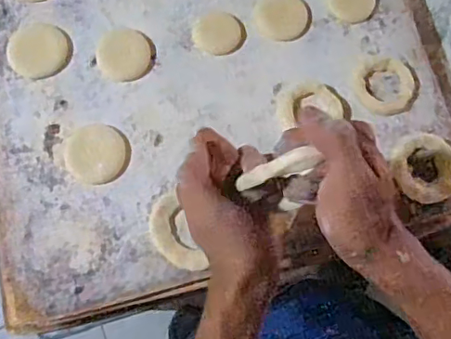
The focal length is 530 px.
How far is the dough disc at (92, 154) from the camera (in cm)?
46.9
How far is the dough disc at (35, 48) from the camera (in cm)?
49.7
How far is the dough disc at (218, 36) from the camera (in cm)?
51.2
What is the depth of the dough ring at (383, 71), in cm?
50.1
